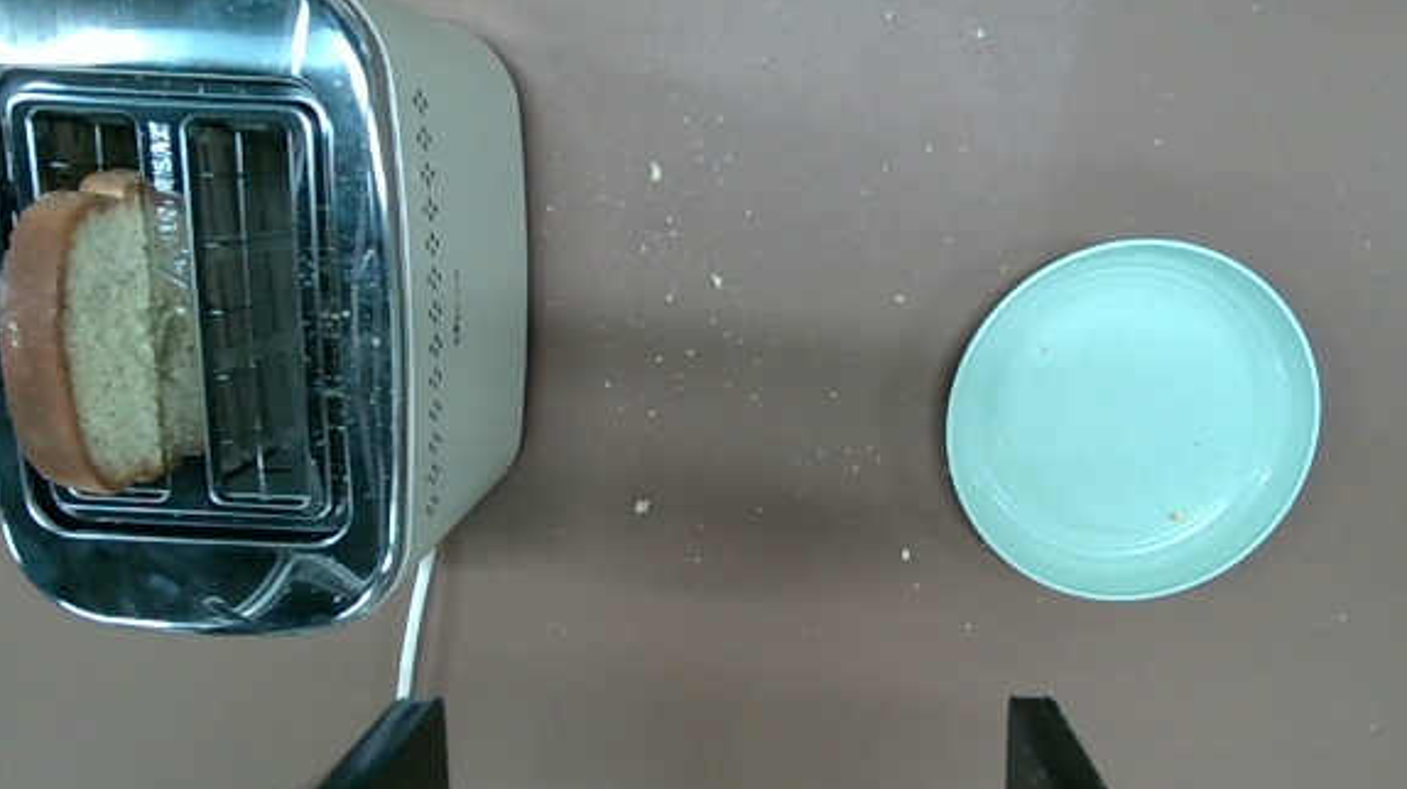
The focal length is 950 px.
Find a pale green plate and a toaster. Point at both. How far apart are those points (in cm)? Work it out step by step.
Pale green plate: pixel (1133, 422), depth ≈ 51.9 cm
Toaster: pixel (327, 128), depth ≈ 31.8 cm
Offset in the image plane ≈ 36.2 cm
Depth offset = 51.9 − 31.8 = 20.1 cm
Distance = √(offset in the image plane² + depth offset²) = √(36.2² + 20.1²) = 41.4 cm
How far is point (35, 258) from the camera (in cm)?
28.4
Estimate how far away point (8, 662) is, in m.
0.558
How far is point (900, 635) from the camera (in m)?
0.552
